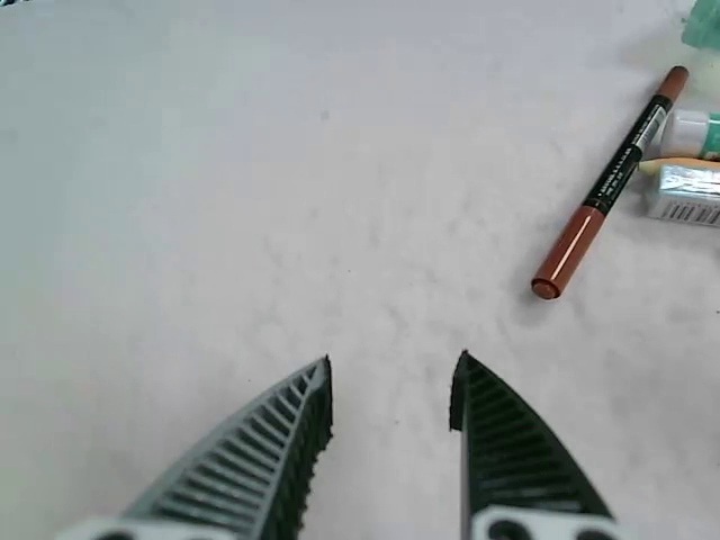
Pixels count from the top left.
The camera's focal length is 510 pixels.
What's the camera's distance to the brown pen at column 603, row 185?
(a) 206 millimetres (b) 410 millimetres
a
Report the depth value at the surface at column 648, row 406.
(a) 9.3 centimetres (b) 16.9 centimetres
b
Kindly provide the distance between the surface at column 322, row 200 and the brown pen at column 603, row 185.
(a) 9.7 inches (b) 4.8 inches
b
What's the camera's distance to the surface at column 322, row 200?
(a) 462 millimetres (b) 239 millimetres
b
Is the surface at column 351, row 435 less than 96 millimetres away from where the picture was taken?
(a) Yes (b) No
b
